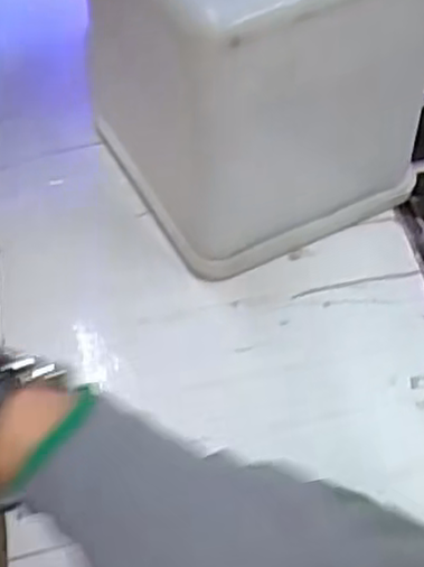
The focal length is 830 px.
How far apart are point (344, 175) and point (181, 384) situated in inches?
5.70

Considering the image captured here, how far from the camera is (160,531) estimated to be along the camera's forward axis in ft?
0.831

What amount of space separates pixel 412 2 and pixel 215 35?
0.101m

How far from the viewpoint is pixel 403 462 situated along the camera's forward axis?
39.5 cm

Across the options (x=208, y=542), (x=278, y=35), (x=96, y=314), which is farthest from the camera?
(x=96, y=314)

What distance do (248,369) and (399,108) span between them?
0.156 meters

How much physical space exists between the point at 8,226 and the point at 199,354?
15.4 centimetres

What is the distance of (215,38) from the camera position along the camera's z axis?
34.3 cm

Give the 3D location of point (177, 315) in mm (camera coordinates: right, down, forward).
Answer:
(-19, 17, 443)

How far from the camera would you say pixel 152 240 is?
47.9cm

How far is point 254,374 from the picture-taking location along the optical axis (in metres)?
0.426

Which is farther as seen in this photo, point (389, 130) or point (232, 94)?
point (389, 130)

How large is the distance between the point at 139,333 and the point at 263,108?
0.437 ft

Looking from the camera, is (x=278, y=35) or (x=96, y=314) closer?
(x=278, y=35)

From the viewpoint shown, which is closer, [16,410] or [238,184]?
[16,410]

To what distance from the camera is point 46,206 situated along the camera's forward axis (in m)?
0.506

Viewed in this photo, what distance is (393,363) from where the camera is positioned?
424mm

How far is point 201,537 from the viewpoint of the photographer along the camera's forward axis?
0.826 ft

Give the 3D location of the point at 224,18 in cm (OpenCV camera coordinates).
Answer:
(0.5, -11.0, 34.6)

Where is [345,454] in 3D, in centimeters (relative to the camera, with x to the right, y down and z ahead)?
(6.3, 8.2, 40.0)

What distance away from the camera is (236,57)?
350 mm

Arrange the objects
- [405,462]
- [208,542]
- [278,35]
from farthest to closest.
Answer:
[405,462], [278,35], [208,542]

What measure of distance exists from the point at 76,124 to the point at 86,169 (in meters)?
0.037
